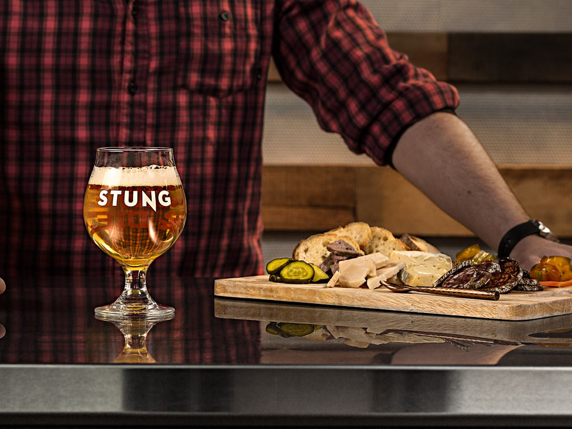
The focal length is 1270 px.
[request] Planning a pinch grasp: is the tulip beer glass at (135, 219) narrower than the 0.6 feet finger gap? Answer yes or no.
[reply] Yes
[request] How far away does the tulip beer glass at (135, 219) sit from the point where this was shot? Use a full sentence.
[reply] The depth of the tulip beer glass at (135, 219) is 3.7 feet.
[request] What is the longest measurement of the cured meat slice at (469, 275)? Use a full sentence.
[reply] The length of the cured meat slice at (469, 275) is about 0.2 feet.
[request] Work out how far the bread slice at (319, 247) is from the camera's viewpoint. Use a full sentence.
[reply] In this image, the depth of the bread slice at (319, 247) is roughly 4.6 feet.
